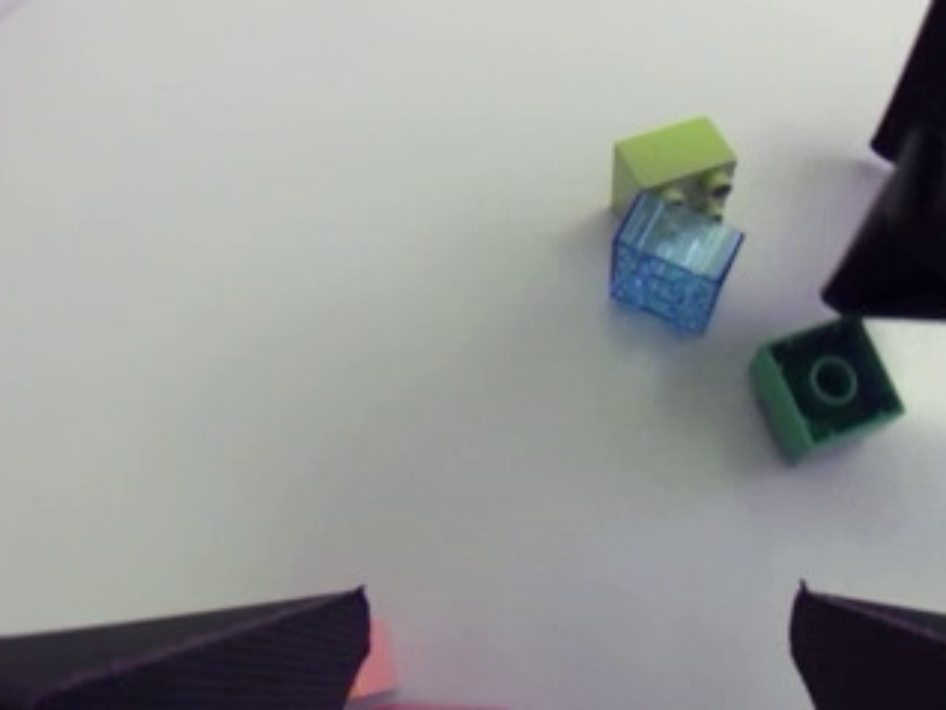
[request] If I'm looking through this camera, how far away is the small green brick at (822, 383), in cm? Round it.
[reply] 18 cm.
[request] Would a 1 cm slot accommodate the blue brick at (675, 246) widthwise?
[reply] No.
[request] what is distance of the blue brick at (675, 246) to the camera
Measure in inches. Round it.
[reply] 7 in.
